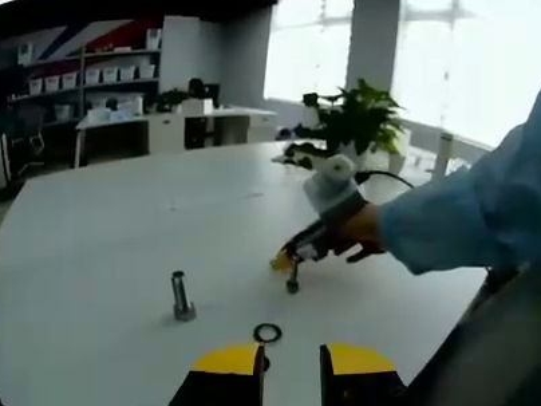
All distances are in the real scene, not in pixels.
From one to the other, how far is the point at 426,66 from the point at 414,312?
261.5 centimetres

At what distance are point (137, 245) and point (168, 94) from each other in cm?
318.1

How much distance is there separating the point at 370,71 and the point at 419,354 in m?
2.976

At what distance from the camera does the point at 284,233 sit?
22.46 inches

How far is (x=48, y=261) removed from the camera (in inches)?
15.87

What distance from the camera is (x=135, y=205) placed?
651 mm

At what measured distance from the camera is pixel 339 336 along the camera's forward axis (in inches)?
12.76

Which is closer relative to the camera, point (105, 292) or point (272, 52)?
point (105, 292)

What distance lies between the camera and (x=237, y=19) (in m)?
4.742

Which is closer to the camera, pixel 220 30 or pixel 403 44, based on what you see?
pixel 403 44

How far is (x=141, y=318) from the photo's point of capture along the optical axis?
0.327 meters

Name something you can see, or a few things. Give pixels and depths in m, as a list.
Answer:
- potted plant (356, 118): 0.995 m
- stud (182, 296): 0.326 m
- pale blue sleeve (510, 181): 0.207 m

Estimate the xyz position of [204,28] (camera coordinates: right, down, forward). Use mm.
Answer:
(-1373, -3512, 4854)

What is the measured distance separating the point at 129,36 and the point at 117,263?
5.611 meters

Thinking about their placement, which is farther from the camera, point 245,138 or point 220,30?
point 220,30

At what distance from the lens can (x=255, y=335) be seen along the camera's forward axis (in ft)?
1.053

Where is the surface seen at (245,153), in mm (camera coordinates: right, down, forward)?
(-107, -213, 1211)

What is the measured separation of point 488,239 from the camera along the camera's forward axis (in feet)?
0.774
